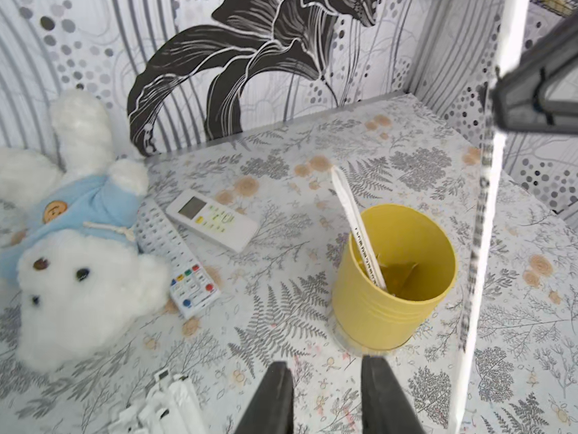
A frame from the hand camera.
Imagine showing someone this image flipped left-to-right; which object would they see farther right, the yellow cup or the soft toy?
the soft toy

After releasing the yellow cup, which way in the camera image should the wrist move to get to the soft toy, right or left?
left

